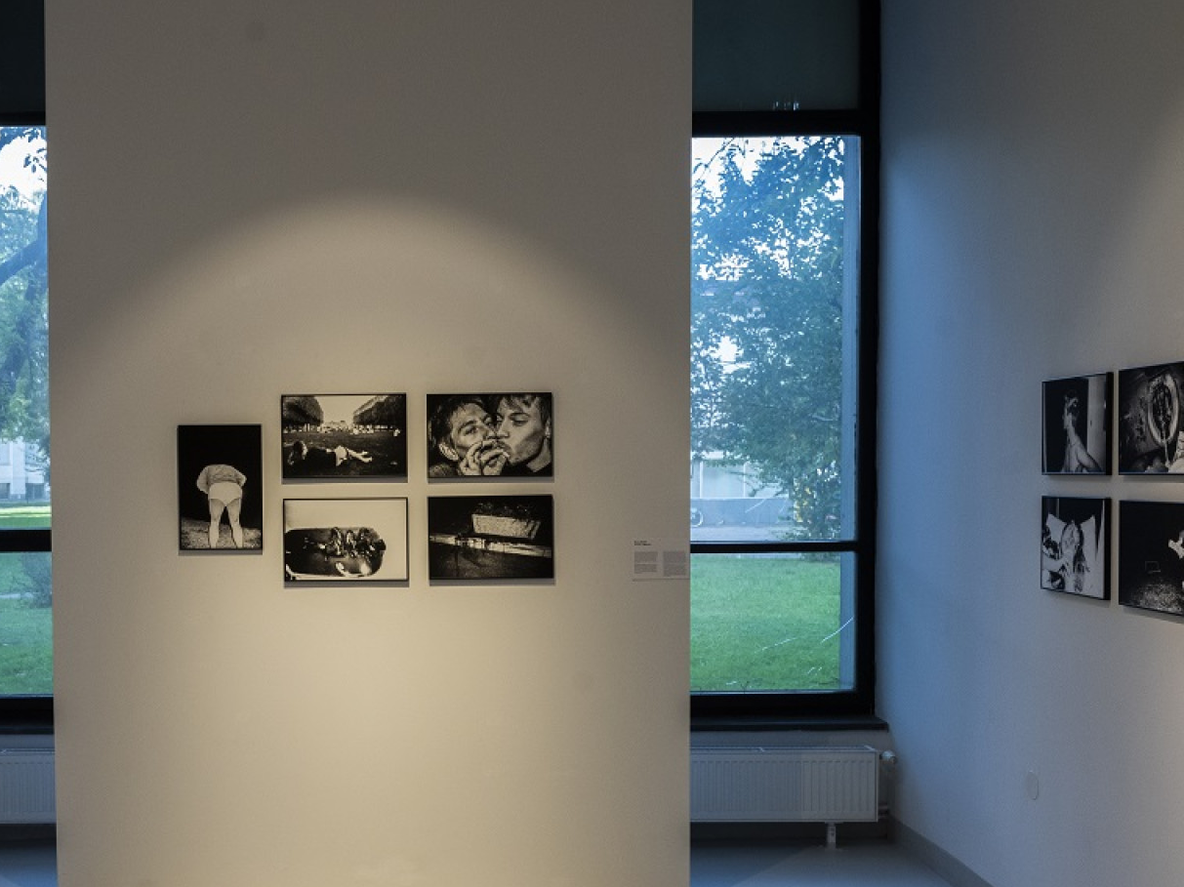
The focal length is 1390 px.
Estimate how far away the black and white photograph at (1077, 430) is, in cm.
472.3
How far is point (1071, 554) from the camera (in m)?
4.74
